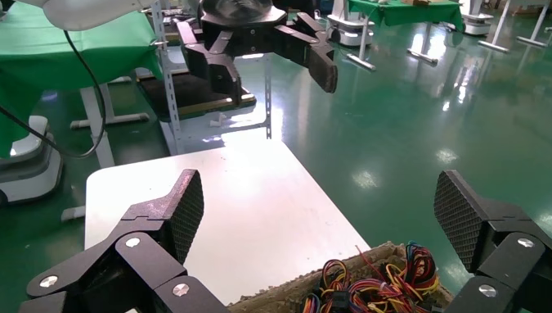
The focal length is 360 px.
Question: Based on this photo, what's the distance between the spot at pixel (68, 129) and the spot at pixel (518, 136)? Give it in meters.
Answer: 3.17 m

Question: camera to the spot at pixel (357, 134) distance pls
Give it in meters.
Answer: 2.49 m

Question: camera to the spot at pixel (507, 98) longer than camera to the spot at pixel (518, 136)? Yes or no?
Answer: yes

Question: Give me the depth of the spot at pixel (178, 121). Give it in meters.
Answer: 1.69 m

